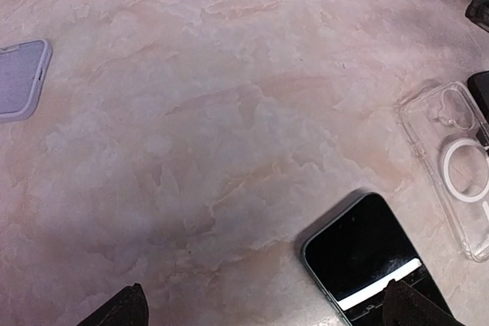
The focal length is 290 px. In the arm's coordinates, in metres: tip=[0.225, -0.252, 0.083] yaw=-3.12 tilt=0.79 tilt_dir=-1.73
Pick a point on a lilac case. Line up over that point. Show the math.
Lilac case: pixel (24, 61)
Going straight down, the gripper lands at: (242, 283)
Error right in the image ≈ -0.196 m
Error up in the image ≈ 0.164 m
Image right, in the arm's axes = (cos(yaw), sin(yaw)) = (cos(-3.12), sin(-3.12)) = (-1.000, -0.022)
Image up, in the arm's axes = (-sin(yaw), cos(yaw)) = (0.022, -1.000)
Move = error right * image right + error up * image up = -0.196 * (-1.000, -0.022) + 0.164 * (0.022, -1.000) = (0.200, -0.160) m
New position = tip + move = (0.225, -0.252) + (0.200, -0.160) = (0.425, -0.412) m
Distance to move = sqrt(0.200^2 + (-0.160)^2) = 0.256 m
Lined up before the move (within 0.02 m)? 0.256 >= 0.02, so no
